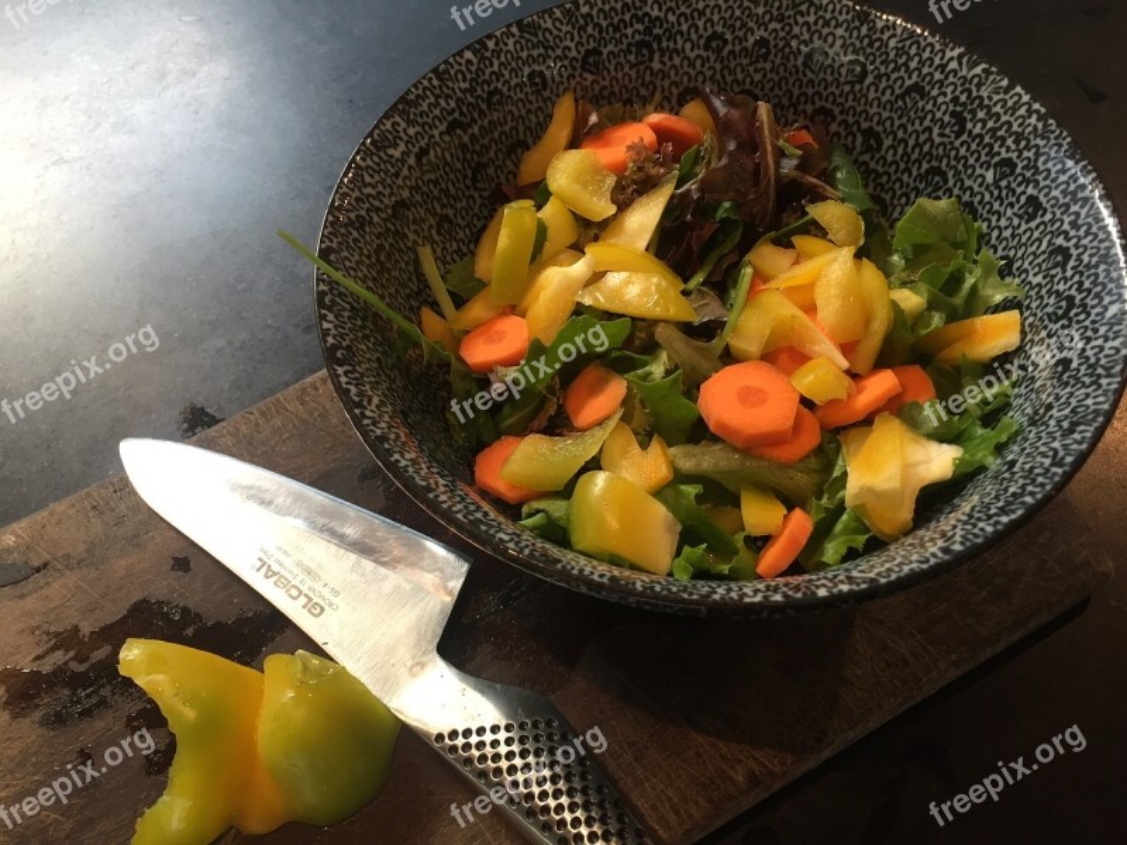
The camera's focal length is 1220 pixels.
* **breadth of the yellow bell pepper slice @ (323, 738):** 2.0 inches
* **distance from camera to the mixed green salad @ (714, 342):** 15.2 inches
* **the sliced carrot @ (750, 404) width across:** 1.2 inches
